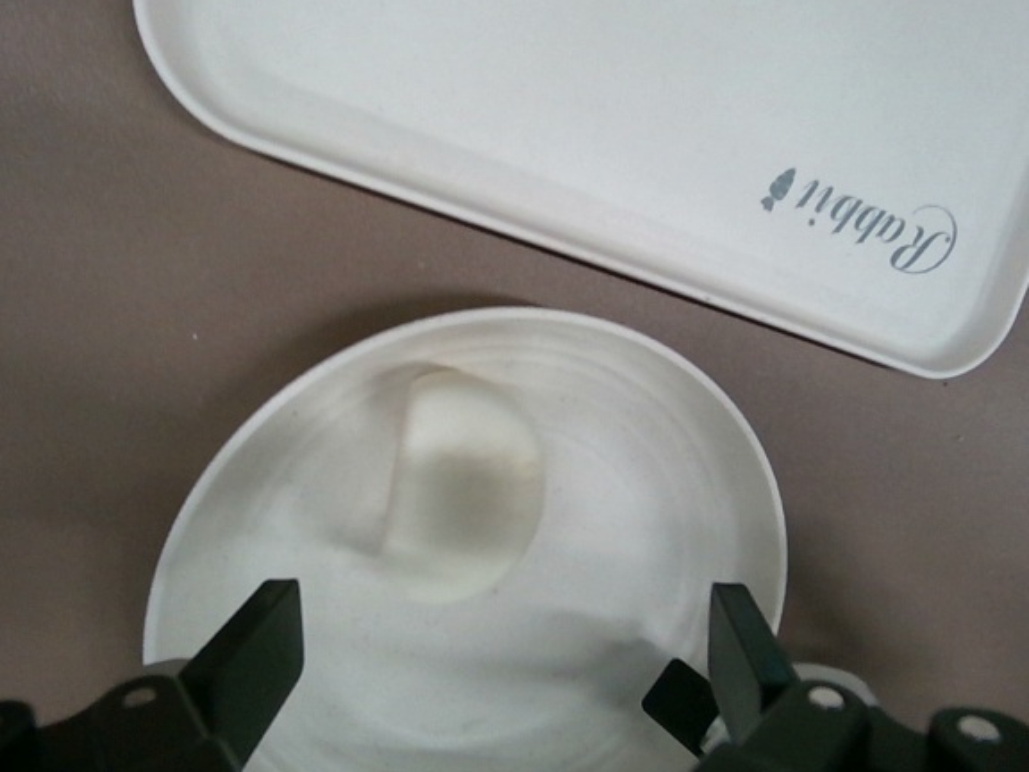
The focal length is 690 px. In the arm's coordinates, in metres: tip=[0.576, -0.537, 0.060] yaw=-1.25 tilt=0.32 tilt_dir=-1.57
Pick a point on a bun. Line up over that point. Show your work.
Bun: at (458, 483)
Going straight down, the gripper lands at: (461, 529)
Offset right in the image ~ 0.000 m
Offset up in the image ~ 0.016 m
Image right, in the arm's axes = (cos(yaw), sin(yaw)) = (cos(-1.25), sin(-1.25)) = (0.315, -0.949)
Image up, in the arm's axes = (-sin(yaw), cos(yaw)) = (0.949, 0.315)
Move = offset right * image right + offset up * image up = 0.000 * (0.315, -0.949) + 0.016 * (0.949, 0.315) = (0.015, 0.005) m
Goal = tip + move = (0.576, -0.537) + (0.015, 0.005) = (0.591, -0.532) m
Distance to move = sqrt(0.015**2 + 0.005**2) = 0.016 m
Already lined up (within 0.02 m)? 0.016 < 0.02, so yes
